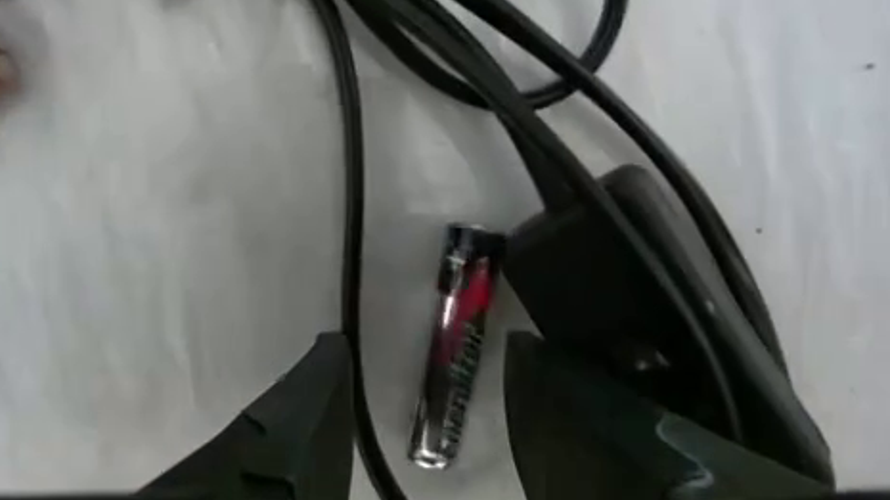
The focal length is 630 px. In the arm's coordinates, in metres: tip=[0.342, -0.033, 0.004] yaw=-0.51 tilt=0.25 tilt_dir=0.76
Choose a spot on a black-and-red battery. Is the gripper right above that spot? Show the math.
Black-and-red battery: pixel (452, 343)
Where the gripper would land: (428, 357)
Offset right in the image ~ 0.004 m
Offset up in the image ~ 0.002 m
Image right, in the arm's axes = (cos(yaw), sin(yaw)) = (cos(-0.51), sin(-0.51)) = (0.873, -0.488)
Image up, in the arm's axes = (-sin(yaw), cos(yaw)) = (0.488, 0.873)
Move = offset right * image right + offset up * image up = 0.004 * (0.873, -0.488) + 0.002 * (0.488, 0.873) = (0.004, 0.000) m
Target = tip + move = (0.342, -0.033) + (0.004, 0.000) = (0.346, -0.033) m
Distance to move = sqrt(0.004**2 + 0.000**2) = 0.004 m
Lined up (within 0.02 m)? 0.004 < 0.02, so yes
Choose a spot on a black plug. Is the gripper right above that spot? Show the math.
Black plug: pixel (636, 295)
Where the gripper would land: (428, 357)
Offset right in the image ~ 0.030 m
Offset up in the image ~ 0.014 m
Image right, in the arm's axes = (cos(yaw), sin(yaw)) = (cos(-0.51), sin(-0.51)) = (0.873, -0.488)
Image up, in the arm's axes = (-sin(yaw), cos(yaw)) = (0.488, 0.873)
Move = offset right * image right + offset up * image up = 0.030 * (0.873, -0.488) + 0.014 * (0.488, 0.873) = (0.033, -0.002) m
Target = tip + move = (0.342, -0.033) + (0.033, -0.002) = (0.375, -0.035) m
Distance to move = sqrt(0.033**2 + (-0.002)**2) = 0.033 m
Lined up (within 0.02 m)? 0.033 >= 0.02, so no
